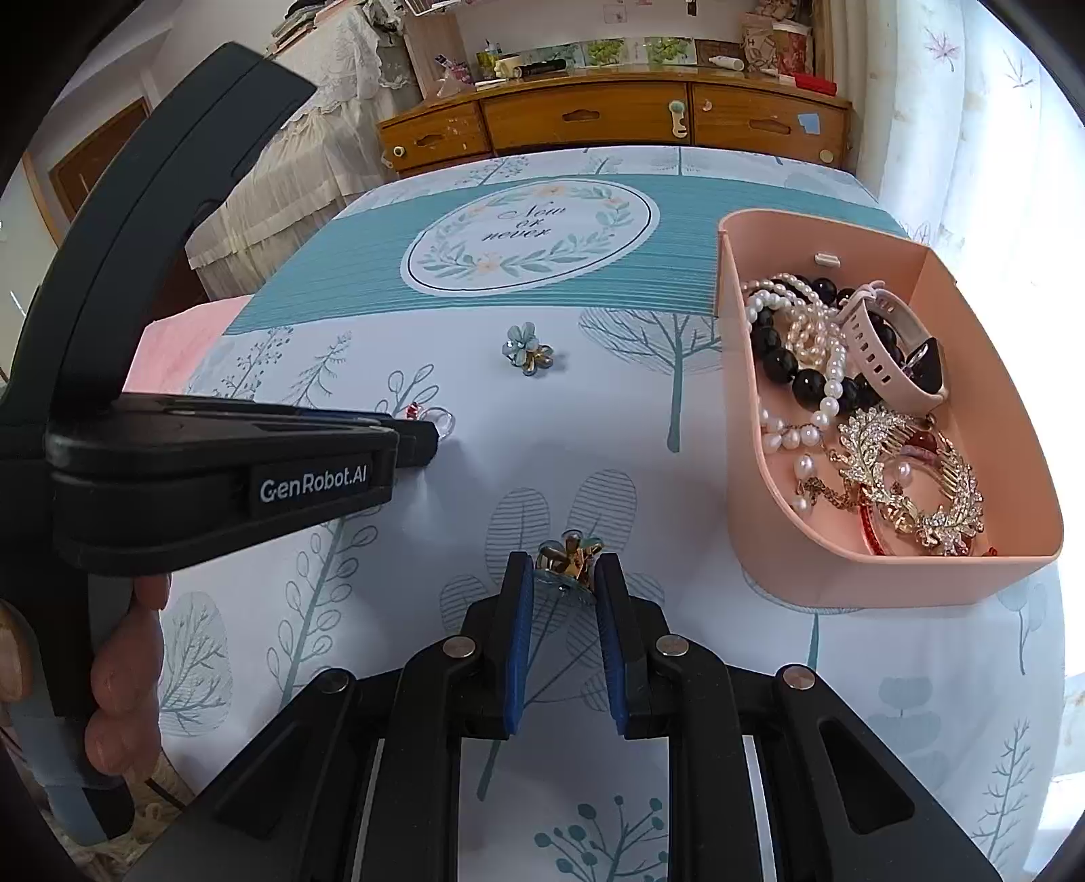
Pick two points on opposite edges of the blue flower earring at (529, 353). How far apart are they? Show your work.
Physical size: about 2.4 cm
Edge pixels: (510, 327), (540, 368)
Apparent size = sqrt((540 - 510)^2 + (368 - 327)^2) = 51 px
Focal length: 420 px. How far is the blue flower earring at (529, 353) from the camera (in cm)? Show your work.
Distance = focal length * physical size / apparent size = 420 * 2.4 / 51 = 19.8 cm
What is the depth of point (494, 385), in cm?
18.9
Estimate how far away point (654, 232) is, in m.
0.248
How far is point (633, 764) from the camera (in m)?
0.099
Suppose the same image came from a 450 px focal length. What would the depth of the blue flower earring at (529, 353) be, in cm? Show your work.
Distance = focal length * physical size / apparent size = 450 * 2.4 / 51 = 21.2 cm
